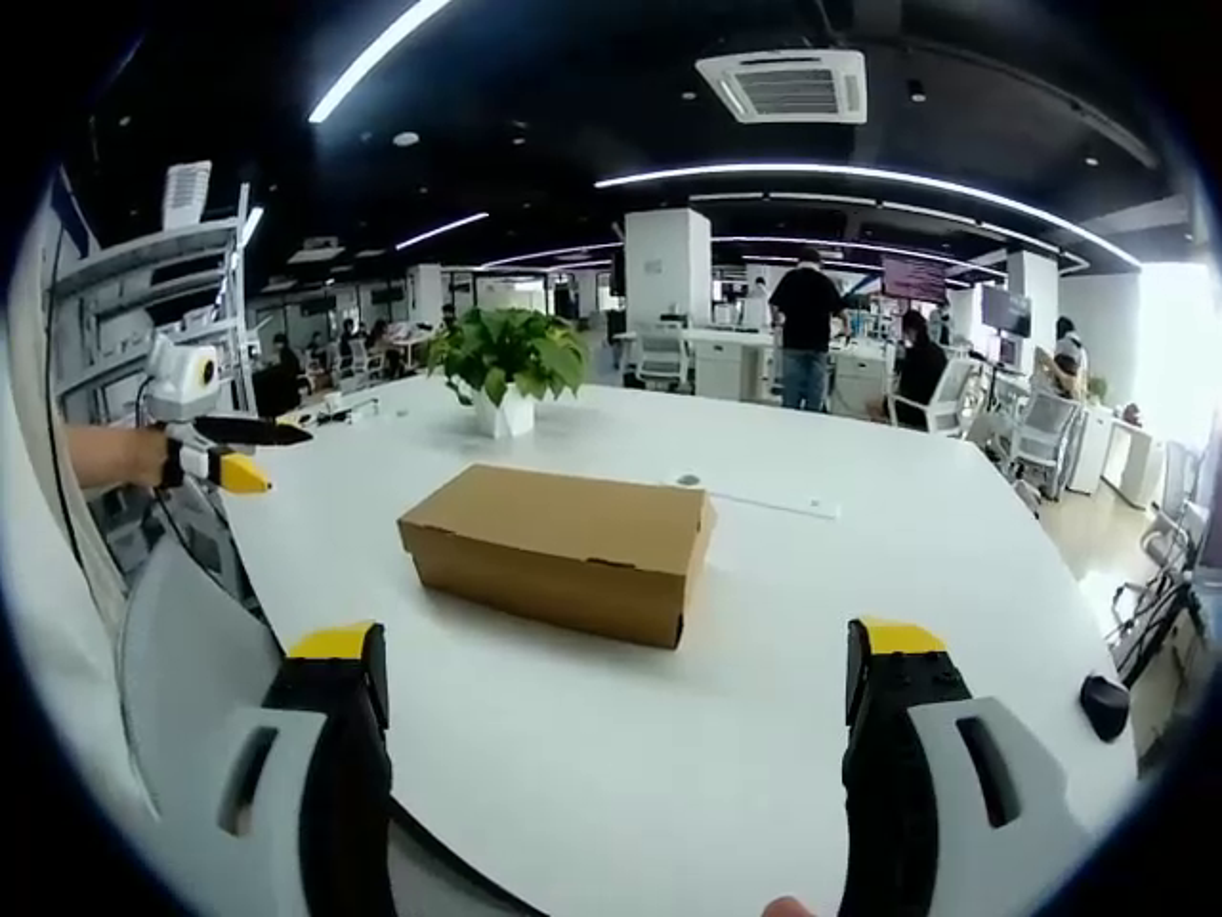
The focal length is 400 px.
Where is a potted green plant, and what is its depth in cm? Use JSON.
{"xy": [503, 358], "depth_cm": 79.7}
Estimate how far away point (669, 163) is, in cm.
345.5
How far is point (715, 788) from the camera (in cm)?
19.4
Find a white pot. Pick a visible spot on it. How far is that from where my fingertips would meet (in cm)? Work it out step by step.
Where the fingertips would meet: pixel (645, 615), depth ≈ 12.8 cm
White pot: pixel (503, 421), depth ≈ 88.0 cm
Ahead = object depth - fingertip depth = 88.0 - 12.8 = 75.2 cm
Right of the fingertips ≈ -25.6 cm
Down from the fingertips ≈ -12.3 cm
Distance = √(ahead² + right² + down²) = √(75.2² + (-25.6)² + (-12.3)²) = 80.4 cm
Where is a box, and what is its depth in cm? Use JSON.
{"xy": [587, 554], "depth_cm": 32.3}
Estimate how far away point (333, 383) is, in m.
4.663
